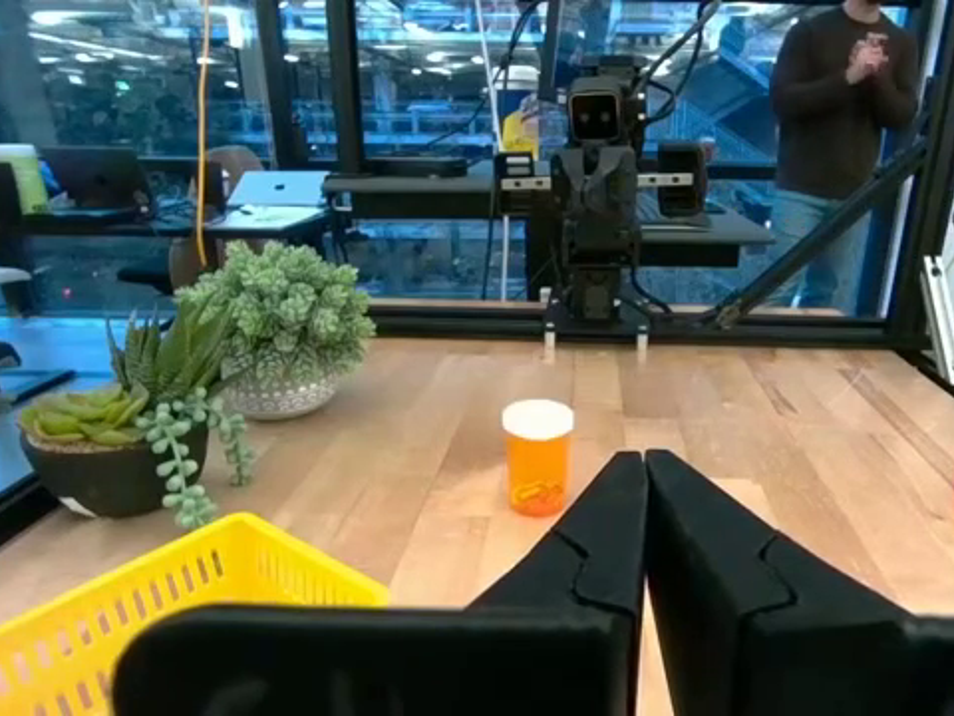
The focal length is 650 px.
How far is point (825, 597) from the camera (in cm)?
5.8
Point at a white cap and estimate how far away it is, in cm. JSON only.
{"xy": [533, 418], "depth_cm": 40.9}
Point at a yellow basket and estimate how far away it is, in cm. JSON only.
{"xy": [34, 667], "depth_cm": 24.8}
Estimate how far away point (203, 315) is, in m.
0.463
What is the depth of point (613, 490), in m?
0.087
